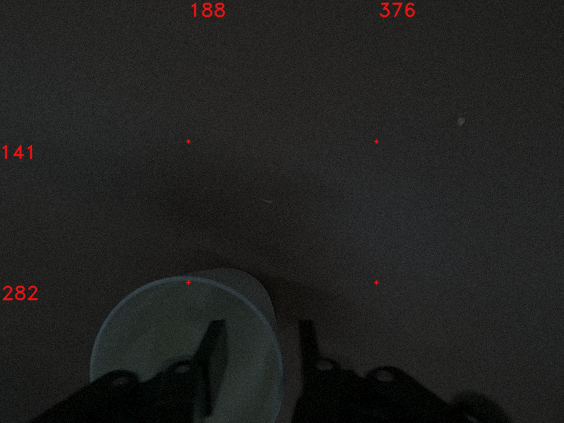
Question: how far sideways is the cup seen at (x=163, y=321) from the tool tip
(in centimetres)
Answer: 5.3 cm to the left.

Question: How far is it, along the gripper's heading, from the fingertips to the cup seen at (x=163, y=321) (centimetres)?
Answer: Approx. 1.8 cm.

